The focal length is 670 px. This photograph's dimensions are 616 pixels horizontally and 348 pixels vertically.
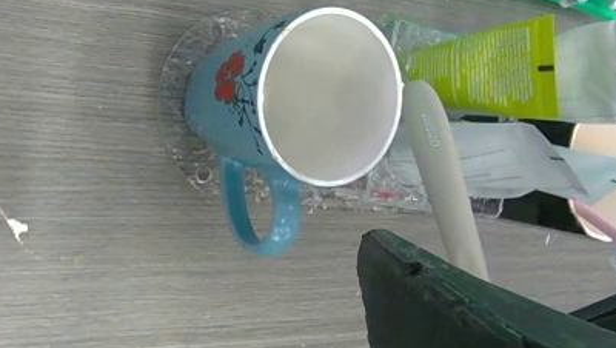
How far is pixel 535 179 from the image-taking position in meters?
0.329

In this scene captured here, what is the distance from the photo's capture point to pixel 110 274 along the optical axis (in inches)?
14.36

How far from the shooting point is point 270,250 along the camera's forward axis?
12.77 inches

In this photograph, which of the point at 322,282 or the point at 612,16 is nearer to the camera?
the point at 322,282

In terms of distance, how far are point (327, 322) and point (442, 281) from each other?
13.91 inches

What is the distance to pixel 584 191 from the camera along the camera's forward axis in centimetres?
32.4

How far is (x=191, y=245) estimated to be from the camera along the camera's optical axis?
1.292ft

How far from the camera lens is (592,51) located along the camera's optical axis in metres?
0.345

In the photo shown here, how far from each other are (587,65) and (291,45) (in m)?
0.141

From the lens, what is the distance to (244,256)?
1.365 ft

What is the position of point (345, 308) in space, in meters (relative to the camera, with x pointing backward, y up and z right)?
(-0.466, -0.091, 0.023)

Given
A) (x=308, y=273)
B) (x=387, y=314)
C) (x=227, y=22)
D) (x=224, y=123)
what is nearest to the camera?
(x=387, y=314)

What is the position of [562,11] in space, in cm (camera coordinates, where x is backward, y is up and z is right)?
(-56.8, 12.8, 19.5)

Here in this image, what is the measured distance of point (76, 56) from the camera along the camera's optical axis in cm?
34.4

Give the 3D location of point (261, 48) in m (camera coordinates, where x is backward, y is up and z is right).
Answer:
(-0.294, 0.055, -0.021)

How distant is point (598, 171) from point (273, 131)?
0.164 m

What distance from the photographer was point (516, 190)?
34.0 cm

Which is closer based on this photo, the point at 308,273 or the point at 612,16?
the point at 308,273

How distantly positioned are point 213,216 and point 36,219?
10.8cm

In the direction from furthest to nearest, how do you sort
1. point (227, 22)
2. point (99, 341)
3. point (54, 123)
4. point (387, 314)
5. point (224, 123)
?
1. point (227, 22)
2. point (99, 341)
3. point (54, 123)
4. point (224, 123)
5. point (387, 314)

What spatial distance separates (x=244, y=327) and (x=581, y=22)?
37.0 cm

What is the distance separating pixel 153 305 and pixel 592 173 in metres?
0.237

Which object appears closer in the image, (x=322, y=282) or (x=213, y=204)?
(x=213, y=204)
